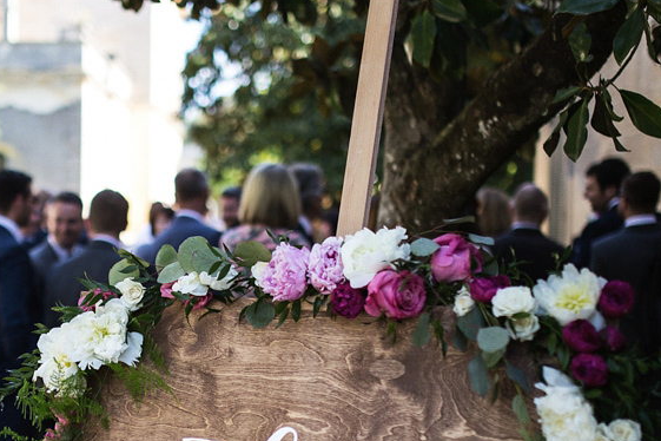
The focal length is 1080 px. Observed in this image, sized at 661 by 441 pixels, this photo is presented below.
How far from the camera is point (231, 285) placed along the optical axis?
2.46 m

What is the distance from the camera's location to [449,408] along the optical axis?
230cm

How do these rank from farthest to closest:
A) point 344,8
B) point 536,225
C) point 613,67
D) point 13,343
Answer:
point 344,8, point 613,67, point 536,225, point 13,343

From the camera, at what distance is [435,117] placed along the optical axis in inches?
166

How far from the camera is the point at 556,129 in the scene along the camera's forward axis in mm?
2712

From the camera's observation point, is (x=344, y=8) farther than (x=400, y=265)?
Yes

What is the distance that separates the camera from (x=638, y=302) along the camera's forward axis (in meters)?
5.88

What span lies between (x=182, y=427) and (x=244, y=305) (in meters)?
0.32

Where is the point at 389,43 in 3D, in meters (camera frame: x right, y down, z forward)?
(0.13, -0.42, 2.62)

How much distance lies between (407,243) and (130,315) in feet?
2.18

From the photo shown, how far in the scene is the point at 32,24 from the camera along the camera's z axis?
5295 cm

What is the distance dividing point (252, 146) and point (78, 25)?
2280cm

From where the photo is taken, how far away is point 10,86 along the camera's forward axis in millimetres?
39550

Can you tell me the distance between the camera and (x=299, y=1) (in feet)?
16.0

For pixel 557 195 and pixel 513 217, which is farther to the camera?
pixel 557 195

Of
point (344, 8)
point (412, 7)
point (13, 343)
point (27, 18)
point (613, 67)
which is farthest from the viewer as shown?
point (27, 18)

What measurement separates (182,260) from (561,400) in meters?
0.88

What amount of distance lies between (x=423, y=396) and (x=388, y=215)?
185cm

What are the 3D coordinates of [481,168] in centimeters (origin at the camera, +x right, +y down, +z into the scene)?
(47, -16, 357)

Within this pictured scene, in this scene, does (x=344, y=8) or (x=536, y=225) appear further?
(x=344, y=8)

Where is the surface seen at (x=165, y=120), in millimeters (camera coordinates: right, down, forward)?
(-8705, -5266, 56797)

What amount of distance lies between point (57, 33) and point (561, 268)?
5332 cm

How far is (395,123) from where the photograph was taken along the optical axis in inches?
170
